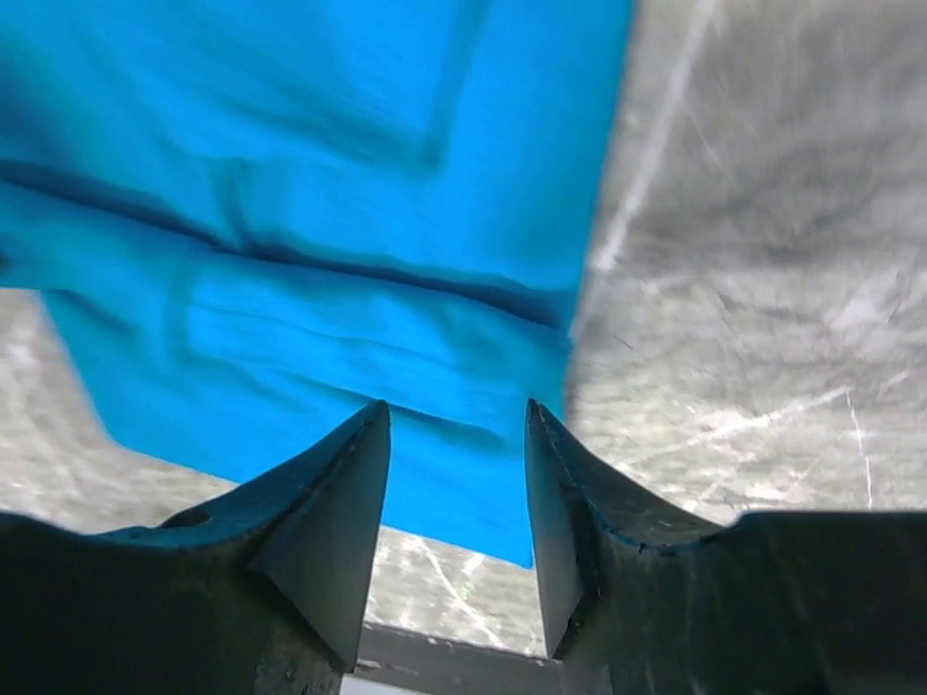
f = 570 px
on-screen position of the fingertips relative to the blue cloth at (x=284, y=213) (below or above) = Below
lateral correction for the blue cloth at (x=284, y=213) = Left
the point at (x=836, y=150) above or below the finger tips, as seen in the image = Above
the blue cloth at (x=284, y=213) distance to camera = 6.8 inches
